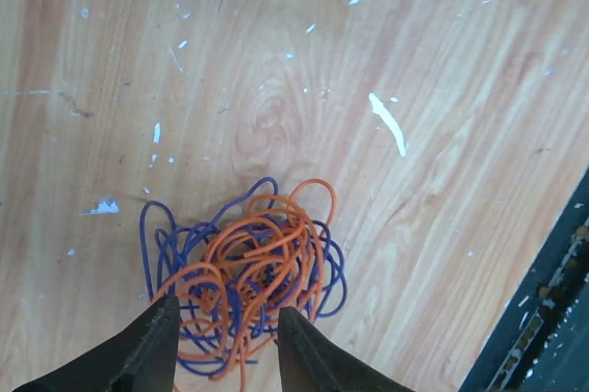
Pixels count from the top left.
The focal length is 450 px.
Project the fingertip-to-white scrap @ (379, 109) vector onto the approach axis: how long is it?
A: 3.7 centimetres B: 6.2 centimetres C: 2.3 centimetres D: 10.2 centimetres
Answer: D
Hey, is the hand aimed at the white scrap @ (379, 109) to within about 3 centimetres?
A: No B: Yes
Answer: A
